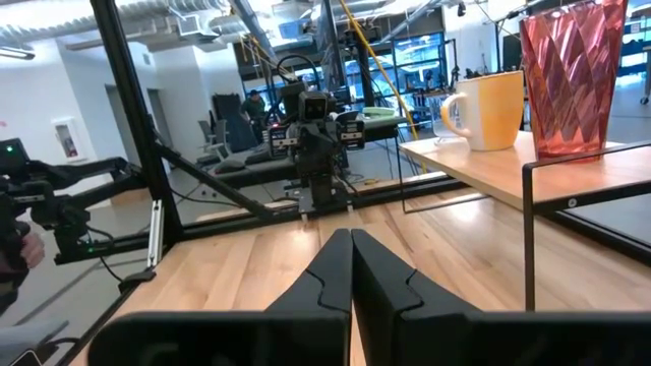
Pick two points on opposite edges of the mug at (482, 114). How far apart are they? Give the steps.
Actual size ≈ 10.1 cm
Opposite edges: (482, 77), (482, 149)
Size in pixels = 149 - 77 = 72 px
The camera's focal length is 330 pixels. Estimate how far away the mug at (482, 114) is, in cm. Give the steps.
Depth = focal length × actual size / size in pixels = 330 × 10.1 / 72 = 46.3 cm
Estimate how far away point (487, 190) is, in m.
0.348
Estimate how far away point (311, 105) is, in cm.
61.0
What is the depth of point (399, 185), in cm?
83.1
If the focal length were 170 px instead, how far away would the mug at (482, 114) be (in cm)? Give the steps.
Depth = focal length × actual size / size in pixels = 170 × 10.1 / 72 = 23.8 cm
